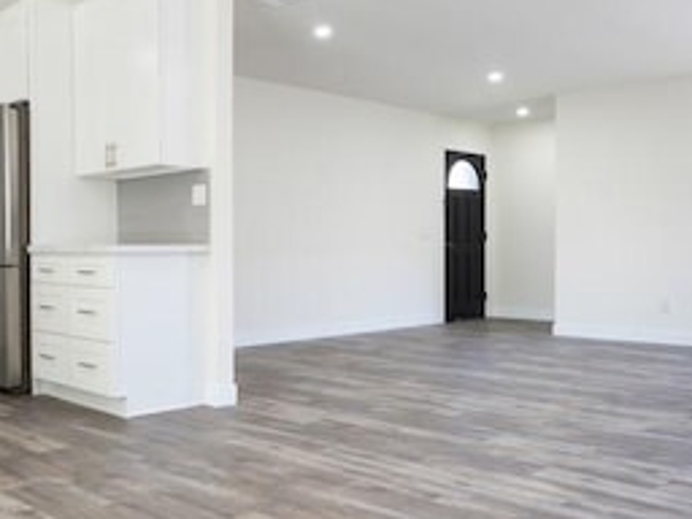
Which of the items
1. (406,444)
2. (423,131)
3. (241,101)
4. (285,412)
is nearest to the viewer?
(406,444)

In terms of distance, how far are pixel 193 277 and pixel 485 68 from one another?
158 inches

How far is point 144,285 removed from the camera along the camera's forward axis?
4.27 meters

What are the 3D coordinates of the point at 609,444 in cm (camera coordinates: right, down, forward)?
(121, 87, 384)

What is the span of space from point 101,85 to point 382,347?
149 inches

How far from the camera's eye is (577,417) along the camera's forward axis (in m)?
4.44

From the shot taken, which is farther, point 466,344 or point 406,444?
point 466,344

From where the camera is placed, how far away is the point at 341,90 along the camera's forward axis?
8.14 metres

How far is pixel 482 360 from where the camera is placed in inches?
258

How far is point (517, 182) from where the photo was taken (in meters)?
10.5

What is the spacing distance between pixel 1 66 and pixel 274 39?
211 centimetres

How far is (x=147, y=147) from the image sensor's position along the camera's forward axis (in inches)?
174

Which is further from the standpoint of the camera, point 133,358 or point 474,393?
point 474,393

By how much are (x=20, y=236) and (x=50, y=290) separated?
0.43m

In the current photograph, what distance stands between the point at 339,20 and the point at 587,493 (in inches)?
149

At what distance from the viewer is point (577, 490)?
3.10 m

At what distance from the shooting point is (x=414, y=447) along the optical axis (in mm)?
3673

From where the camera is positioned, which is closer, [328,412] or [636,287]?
[328,412]

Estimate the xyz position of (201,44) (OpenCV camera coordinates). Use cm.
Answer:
(-89, -129, 454)

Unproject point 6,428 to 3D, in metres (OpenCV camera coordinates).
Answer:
(-1.77, 0.88, 3.79)

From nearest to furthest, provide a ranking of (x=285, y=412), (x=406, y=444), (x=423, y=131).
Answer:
(x=406, y=444), (x=285, y=412), (x=423, y=131)

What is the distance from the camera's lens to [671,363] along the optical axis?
6.62 meters

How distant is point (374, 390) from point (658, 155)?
4.46m
